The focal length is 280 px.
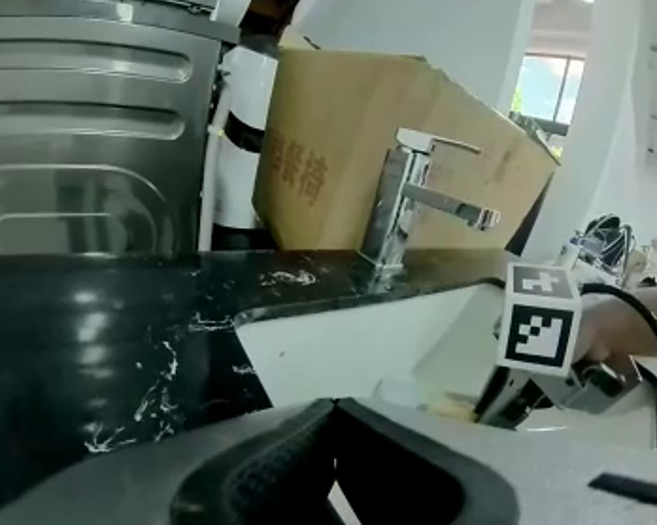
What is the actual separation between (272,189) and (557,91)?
4738 mm

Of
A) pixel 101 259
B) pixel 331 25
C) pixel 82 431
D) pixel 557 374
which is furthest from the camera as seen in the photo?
pixel 331 25

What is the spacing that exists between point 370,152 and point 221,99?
0.317m

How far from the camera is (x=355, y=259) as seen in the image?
374 mm

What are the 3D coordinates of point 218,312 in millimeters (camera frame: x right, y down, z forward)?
(-83, 38, 205)

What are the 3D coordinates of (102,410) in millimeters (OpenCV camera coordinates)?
(-109, 72, 107)

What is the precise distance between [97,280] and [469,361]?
480 millimetres

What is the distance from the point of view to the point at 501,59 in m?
0.725

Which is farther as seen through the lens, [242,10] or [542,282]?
[242,10]

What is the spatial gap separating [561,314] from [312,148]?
464 mm

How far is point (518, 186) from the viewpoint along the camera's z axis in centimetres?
55.0

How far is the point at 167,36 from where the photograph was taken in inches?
13.33

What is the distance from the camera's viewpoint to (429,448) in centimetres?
6.8

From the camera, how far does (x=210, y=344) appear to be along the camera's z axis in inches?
6.81

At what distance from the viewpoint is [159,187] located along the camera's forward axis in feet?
1.476

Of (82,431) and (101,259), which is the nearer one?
(82,431)

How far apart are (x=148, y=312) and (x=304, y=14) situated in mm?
2305

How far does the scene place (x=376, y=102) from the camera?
38.0cm

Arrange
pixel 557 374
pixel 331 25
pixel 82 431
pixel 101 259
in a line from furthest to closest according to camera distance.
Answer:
pixel 331 25 → pixel 101 259 → pixel 557 374 → pixel 82 431

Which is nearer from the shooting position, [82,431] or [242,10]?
[82,431]

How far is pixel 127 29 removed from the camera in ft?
0.985

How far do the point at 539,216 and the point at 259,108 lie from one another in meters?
1.530

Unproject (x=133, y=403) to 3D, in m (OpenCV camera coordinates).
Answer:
(-0.097, 0.070, 0.118)
